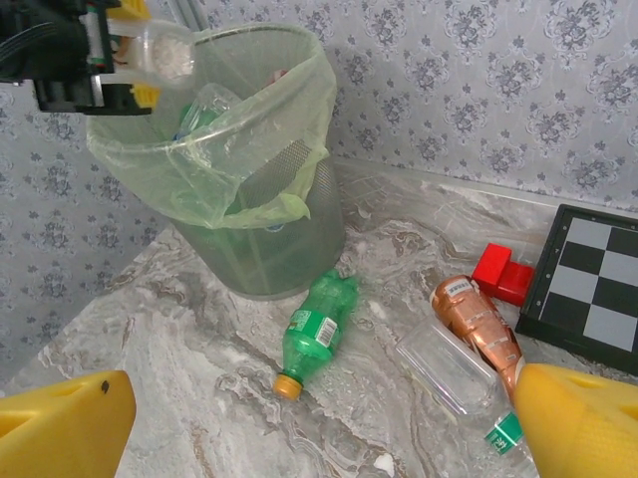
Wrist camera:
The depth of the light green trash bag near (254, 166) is 33.0 cm.
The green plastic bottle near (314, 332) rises 6.2 cm from the tabletop.
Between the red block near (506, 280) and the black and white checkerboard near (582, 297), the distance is 7.9 cm.
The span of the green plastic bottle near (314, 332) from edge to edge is 5.7 cm.
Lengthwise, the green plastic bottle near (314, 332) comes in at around 15.9 cm.
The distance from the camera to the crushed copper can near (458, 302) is 41.8 cm.
